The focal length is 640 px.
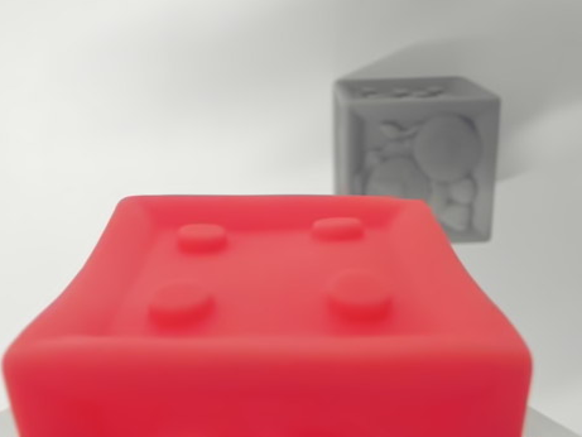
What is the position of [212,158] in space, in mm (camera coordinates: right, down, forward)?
(-34, -26, 278)

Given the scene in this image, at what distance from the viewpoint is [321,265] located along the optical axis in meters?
0.09

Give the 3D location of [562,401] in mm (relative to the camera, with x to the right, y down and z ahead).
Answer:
(132, 89, 317)

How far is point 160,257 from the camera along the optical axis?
0.09 metres

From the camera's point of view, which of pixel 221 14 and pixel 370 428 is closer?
pixel 370 428

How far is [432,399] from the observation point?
0.07 metres

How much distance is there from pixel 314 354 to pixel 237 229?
1.46 inches

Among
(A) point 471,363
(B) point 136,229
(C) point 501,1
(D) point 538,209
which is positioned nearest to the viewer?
(A) point 471,363

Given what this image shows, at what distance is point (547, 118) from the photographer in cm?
27.2

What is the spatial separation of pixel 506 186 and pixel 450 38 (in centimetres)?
7.0

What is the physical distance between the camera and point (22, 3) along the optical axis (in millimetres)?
257

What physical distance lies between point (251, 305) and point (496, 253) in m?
0.23

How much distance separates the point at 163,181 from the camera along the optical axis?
28.1 centimetres

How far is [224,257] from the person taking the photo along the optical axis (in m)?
0.09

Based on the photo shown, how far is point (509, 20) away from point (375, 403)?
227 mm

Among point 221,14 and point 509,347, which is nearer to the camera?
point 509,347

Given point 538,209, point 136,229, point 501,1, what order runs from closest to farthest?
point 136,229 < point 501,1 < point 538,209

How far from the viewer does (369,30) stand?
0.855ft

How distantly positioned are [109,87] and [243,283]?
207mm

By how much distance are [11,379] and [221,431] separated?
24mm

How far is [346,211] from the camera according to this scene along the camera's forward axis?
0.11 metres

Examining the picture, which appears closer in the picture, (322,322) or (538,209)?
(322,322)

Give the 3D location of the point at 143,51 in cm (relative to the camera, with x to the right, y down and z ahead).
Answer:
(-6.1, -6.9, 26.3)
